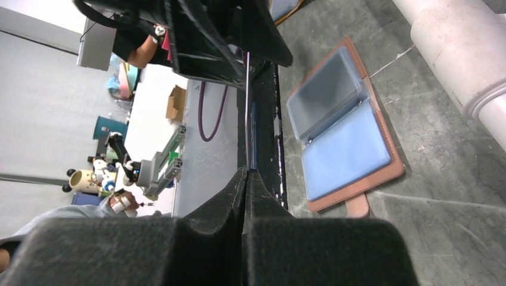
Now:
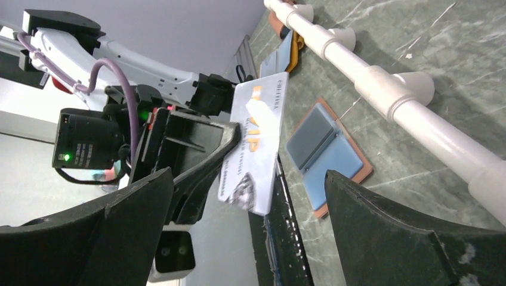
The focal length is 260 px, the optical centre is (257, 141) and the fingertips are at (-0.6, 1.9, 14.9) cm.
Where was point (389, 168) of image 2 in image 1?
[434, 178]
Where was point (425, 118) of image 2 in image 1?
out of view
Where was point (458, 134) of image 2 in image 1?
out of view
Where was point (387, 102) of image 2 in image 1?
[477, 79]
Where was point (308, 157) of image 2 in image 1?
[315, 125]
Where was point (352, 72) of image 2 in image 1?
[415, 3]
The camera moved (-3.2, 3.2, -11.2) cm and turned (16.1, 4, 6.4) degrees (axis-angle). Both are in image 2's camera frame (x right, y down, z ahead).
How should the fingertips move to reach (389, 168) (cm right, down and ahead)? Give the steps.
In image 1: (434, 178)
Lens distortion: small
Corrected for the turn = (434, 178) rotated by (-16.1, -4, -6.4) degrees = (427, 234)
Disparity in y = 234 - 168 = 66 px
Pixels from centre = 234 - 141 = 93 px
Depth = (focal length * move down - pixels from centre * move ahead) / disparity = (260 * 3.2 - 93 * (-11.2)) / 66 = (832 - (-1041.6)) / 66 = 1873.6 / 66 = 28.4 cm
Right of the camera = (x - centre x) * depth / focal length = (389 - 257) * 28.4 / 260 = 14.4 cm
Down from the camera = (y - centre y) * depth / focal length = (168 - 141) * 28.4 / 260 = 2.9 cm
Offset = (right, down, depth) - fingertips = (14.4, 2.9, 28.4) - (-0.6, 1.9, 14.9) = (15.0, 1.0, 13.5) cm
Would closing now pinch that exact spot? no
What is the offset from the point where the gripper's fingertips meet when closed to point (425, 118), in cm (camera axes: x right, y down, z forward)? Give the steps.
In image 1: out of view, so can't triangulate
Depth: about 20.9 cm
Right of the camera = (x - centre x) * depth / focal length = (425 - 257) * 20.9 / 260 = 13.5 cm
Down from the camera = (y - centre y) * depth / focal length = (118 - 141) * 20.9 / 260 = -1.8 cm
Offset = (right, down, depth) - fingertips = (13.5, -1.8, 20.9) - (-0.6, 1.9, 14.9) = (14.1, -3.7, 6.0) cm
Would closing now pinch that exact spot? no
